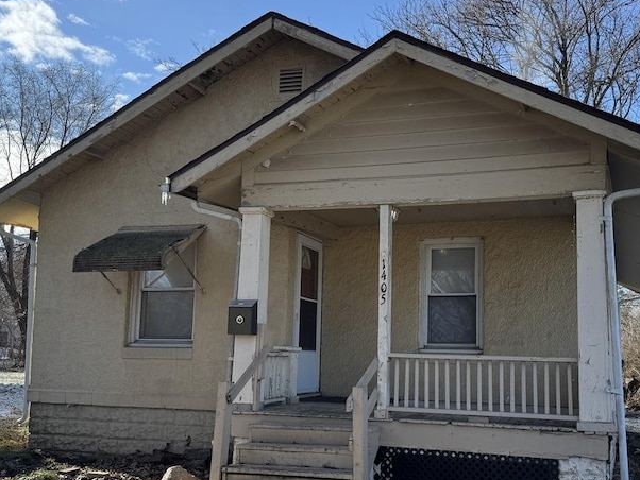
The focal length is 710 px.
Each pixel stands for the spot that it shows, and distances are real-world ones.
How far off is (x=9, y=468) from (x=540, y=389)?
6.23m

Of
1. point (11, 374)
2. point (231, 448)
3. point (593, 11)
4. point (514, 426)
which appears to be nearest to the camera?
point (514, 426)

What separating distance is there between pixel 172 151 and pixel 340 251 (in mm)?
2730

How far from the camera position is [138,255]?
864 centimetres

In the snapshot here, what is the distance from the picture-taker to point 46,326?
32.7 feet

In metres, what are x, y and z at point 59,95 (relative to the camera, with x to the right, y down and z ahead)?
(-11.85, -6.57, 33.26)

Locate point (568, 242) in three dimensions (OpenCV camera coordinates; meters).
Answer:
(3.03, 0.03, 8.46)

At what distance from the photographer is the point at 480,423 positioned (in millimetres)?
6557

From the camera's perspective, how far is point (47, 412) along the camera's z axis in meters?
9.78

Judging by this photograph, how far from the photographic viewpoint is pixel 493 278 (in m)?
8.61

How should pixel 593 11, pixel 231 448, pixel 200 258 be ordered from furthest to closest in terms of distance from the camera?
pixel 593 11
pixel 200 258
pixel 231 448

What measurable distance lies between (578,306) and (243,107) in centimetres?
552

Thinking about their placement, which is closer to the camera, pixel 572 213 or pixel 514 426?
pixel 514 426

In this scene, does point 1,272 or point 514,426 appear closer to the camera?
point 514,426

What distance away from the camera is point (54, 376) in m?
9.80

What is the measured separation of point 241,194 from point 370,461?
10.4ft

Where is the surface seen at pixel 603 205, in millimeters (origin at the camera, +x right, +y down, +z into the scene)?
(2604, -316, 6380)

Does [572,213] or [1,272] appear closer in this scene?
[572,213]

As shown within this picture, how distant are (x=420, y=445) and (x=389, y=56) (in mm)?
3797

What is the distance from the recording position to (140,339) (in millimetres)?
9700

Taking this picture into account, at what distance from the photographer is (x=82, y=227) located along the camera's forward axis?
33.3 feet

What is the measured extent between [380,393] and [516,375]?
2081 mm

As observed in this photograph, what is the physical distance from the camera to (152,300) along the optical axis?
9787 millimetres
